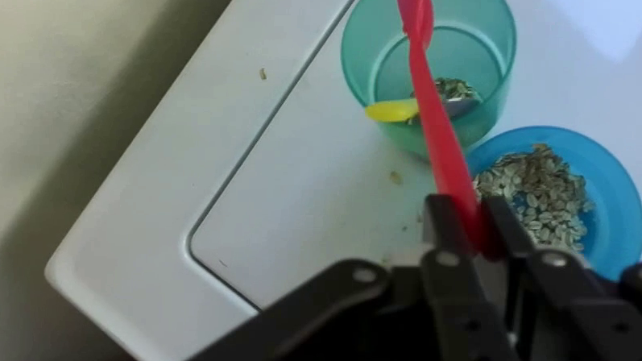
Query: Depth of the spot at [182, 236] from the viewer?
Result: 461 mm.
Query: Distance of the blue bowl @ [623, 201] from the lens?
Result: 358 mm.
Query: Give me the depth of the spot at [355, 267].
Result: 121 mm.
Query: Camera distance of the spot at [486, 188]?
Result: 387 mm.
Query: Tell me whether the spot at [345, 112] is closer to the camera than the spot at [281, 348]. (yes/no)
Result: No.
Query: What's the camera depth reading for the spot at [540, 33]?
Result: 414 mm.
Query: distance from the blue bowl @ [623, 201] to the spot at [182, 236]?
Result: 313 mm.
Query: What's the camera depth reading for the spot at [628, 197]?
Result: 355 mm.
